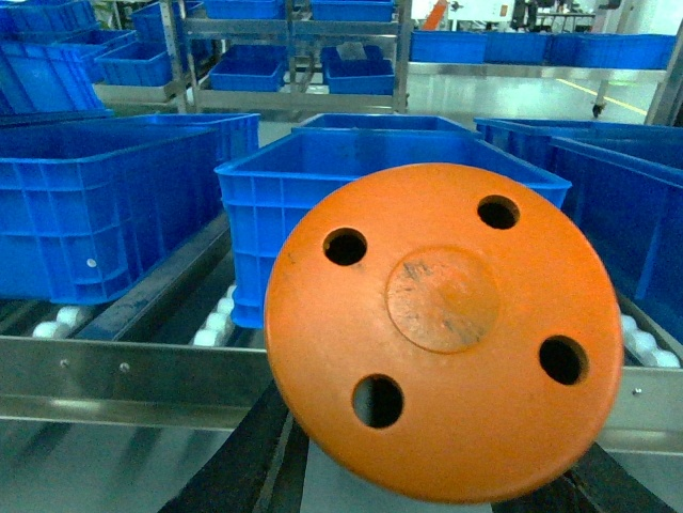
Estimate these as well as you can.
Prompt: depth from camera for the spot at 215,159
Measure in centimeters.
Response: 80.9

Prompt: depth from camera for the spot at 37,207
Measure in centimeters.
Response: 43.3

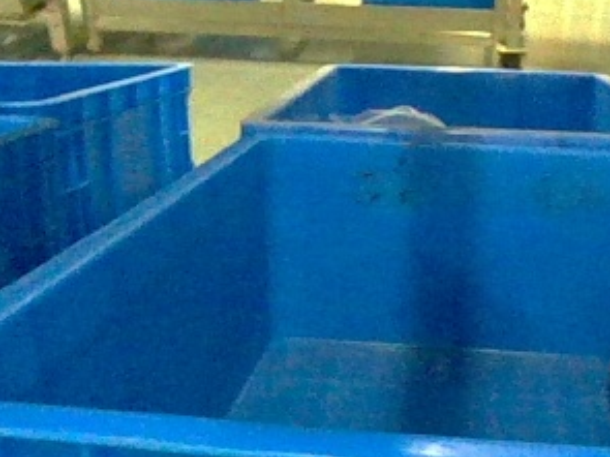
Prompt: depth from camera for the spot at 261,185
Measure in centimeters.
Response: 59.3

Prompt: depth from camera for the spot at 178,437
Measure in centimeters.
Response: 19.3

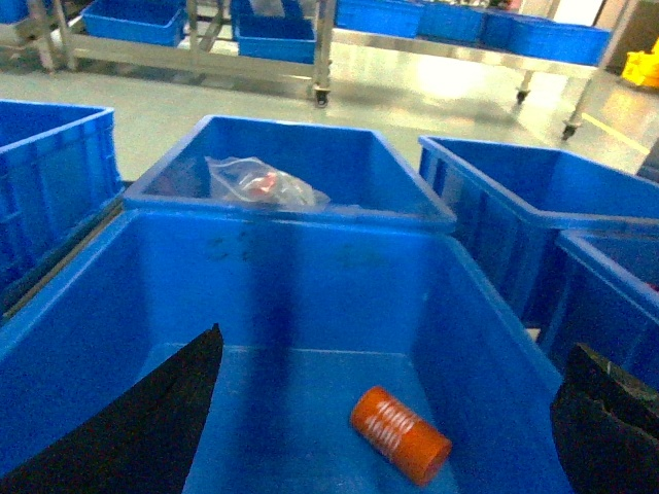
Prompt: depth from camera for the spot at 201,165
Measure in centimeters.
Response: 67.5

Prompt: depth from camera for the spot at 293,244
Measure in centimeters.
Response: 41.4

